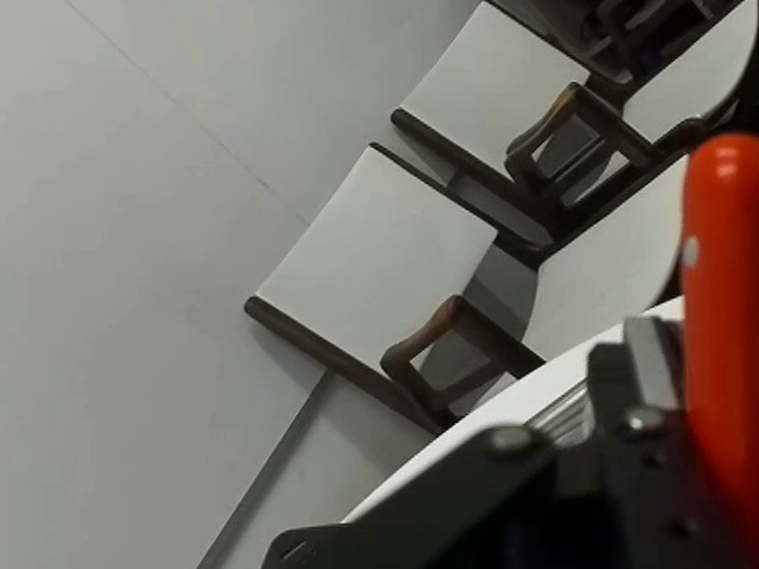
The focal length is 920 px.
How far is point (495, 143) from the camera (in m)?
2.124
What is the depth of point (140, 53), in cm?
170.0
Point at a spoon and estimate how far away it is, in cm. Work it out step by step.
Location: (735, 260)
Edge pixels: (734, 134), (734, 522)
Size in pixels = 522 - 134 = 388 px
Actual size ~ 4.8 cm
Depth = focal length * actual size / size in pixels = 920 * 4.8 / 388 = 11.4 cm
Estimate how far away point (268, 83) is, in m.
1.882
